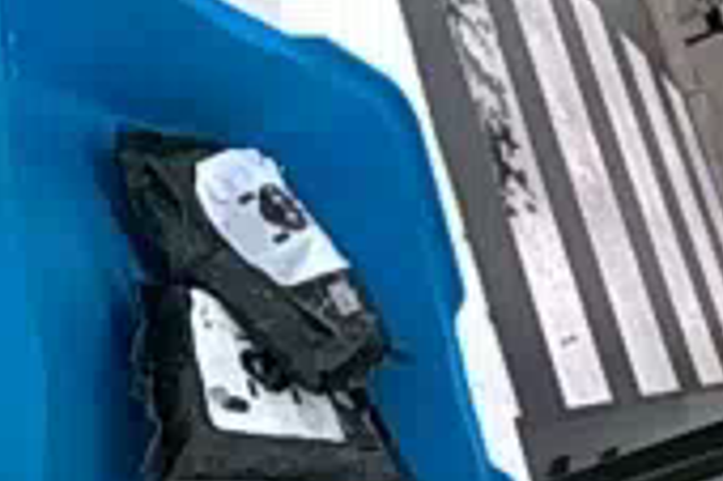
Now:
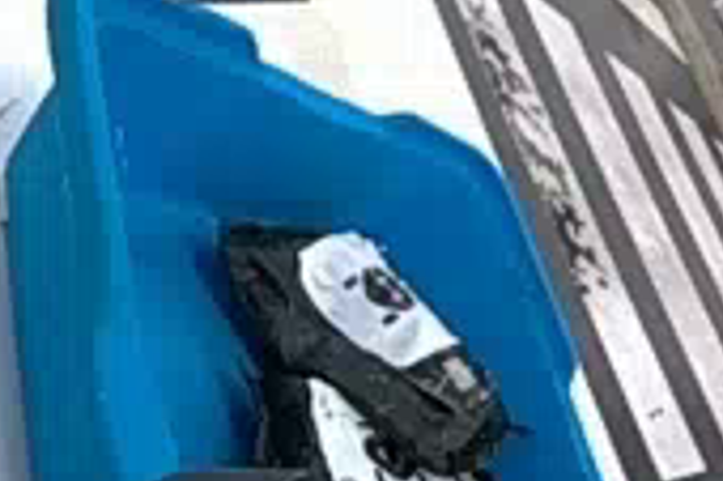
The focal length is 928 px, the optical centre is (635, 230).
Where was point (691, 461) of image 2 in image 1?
[598, 391]
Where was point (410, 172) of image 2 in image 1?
[321, 95]
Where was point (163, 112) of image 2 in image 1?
[65, 12]
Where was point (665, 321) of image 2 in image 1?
[589, 252]
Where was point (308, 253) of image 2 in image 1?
[205, 165]
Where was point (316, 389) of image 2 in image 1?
[198, 299]
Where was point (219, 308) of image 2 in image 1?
[109, 210]
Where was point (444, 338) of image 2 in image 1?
[334, 261]
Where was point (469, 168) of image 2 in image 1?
[383, 98]
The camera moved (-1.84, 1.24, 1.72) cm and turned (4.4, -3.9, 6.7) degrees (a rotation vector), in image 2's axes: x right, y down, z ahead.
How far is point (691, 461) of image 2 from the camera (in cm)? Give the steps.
Match in image 1: (598, 391)
Lens distortion: small
Corrected for the turn = (598, 391) rotated by (-4.4, 3.9, -6.7) degrees = (685, 465)
Parallax in x = 685 - 691 = -6 px, too small to triangulate
Depth by eye: about 294.0 cm
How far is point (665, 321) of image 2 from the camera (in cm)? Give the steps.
Match in image 1: (589, 252)
Lens distortion: small
Corrected for the turn = (589, 252) rotated by (-4.4, 3.9, -6.7) degrees = (659, 325)
Parallax in x = 659 - 665 = -6 px, too small to triangulate
Depth by eye: about 347.0 cm
